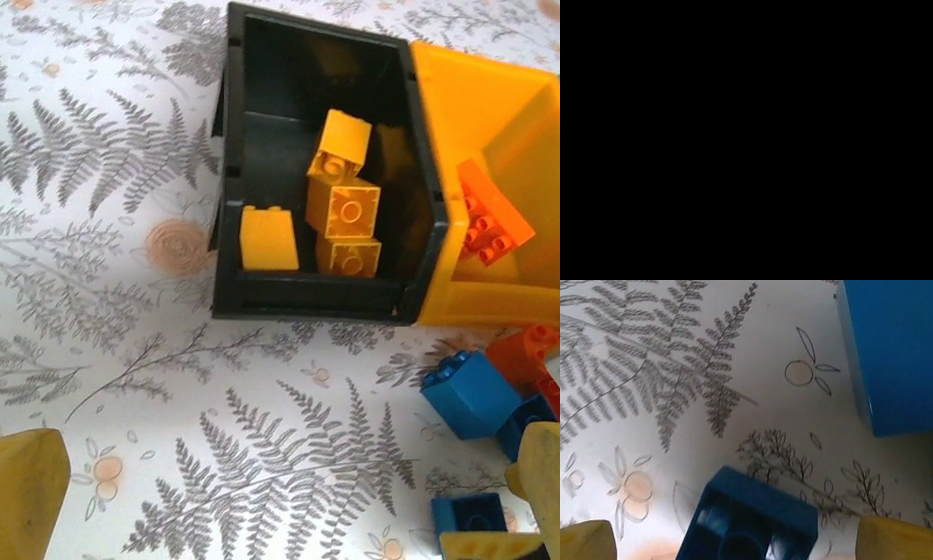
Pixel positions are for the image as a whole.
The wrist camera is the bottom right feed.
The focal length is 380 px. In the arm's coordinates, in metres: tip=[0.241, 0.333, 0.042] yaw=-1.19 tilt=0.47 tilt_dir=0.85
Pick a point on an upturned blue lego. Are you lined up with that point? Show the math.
Upturned blue lego: at (743, 542)
Spot straight below the gripper: (742, 524)
Gap right in the picture ~ -0.001 m
Gap up in the picture ~ -0.005 m
Picture right, in the arm's axes = (cos(yaw), sin(yaw)) = (cos(-1.19), sin(-1.19)) = (0.372, -0.928)
Picture up, in the arm's axes = (-sin(yaw), cos(yaw)) = (0.928, 0.372)
Move = gap right * picture right + gap up * picture up = -0.001 * (0.372, -0.928) + (-0.005) * (0.928, 0.372) = (-0.005, -0.001) m
Target = tip + move = (0.241, 0.333) + (-0.005, -0.001) = (0.236, 0.332) m
Length of the move = sqrt((-0.005)**2 + (-0.001)**2) = 0.005 m
Lined up (within 0.02 m)? 0.005 < 0.02, so yes
